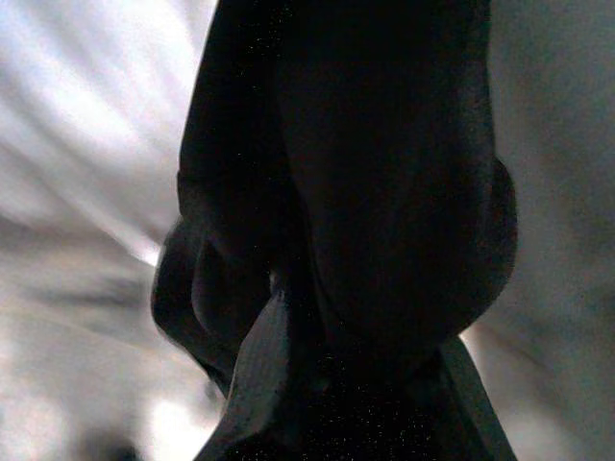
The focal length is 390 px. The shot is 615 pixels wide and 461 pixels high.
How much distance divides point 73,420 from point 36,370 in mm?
124

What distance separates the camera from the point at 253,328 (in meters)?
0.07

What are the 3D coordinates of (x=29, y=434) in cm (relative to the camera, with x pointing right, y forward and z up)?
(-47.3, 66.4, -35.3)

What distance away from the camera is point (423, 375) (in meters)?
0.06

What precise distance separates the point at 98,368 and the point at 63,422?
0.10 m

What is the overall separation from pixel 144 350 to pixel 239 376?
0.72 metres

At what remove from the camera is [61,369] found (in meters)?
0.70

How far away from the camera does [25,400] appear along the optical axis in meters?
0.69

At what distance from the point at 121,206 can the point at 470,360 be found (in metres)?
0.64

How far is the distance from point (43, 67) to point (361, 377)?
0.56 meters

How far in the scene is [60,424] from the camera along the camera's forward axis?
2.175ft

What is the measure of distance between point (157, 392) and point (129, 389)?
5.2cm

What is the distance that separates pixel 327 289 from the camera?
0.06 m

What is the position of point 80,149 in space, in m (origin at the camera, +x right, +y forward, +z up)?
(-0.312, 0.533, 0.106)

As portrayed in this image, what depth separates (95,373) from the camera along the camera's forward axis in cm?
69.0

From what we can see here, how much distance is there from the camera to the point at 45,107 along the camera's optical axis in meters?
0.48

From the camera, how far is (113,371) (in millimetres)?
688

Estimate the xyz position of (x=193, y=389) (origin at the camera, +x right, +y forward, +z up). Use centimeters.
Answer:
(-19.2, 65.7, -27.5)
